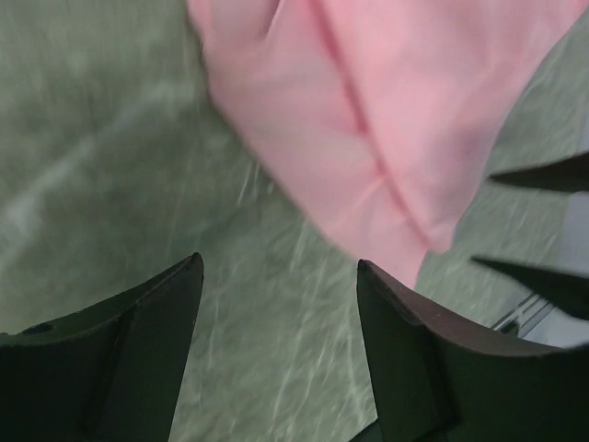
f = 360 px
The distance between the lens and the pink shirt at (x=368, y=110) is 9.8 in.
The range offset of the spot at (x=463, y=276) beyond the spot at (x=45, y=122) is 10.4 in.
From where the picture was taken, the spot at (x=275, y=271) is about 9.1 in away.
